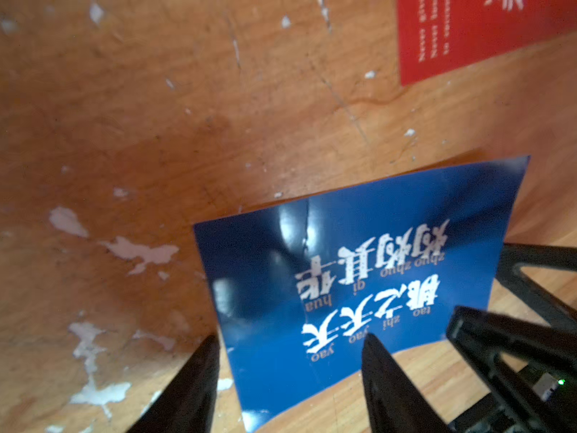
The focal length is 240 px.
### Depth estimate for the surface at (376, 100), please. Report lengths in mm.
84 mm.

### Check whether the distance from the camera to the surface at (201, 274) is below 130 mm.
Yes.

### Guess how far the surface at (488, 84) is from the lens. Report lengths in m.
0.097 m.

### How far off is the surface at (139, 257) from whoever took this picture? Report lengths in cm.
7.7 cm.

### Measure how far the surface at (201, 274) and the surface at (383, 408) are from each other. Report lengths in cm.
7.3 cm.

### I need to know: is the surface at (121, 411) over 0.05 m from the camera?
Yes.

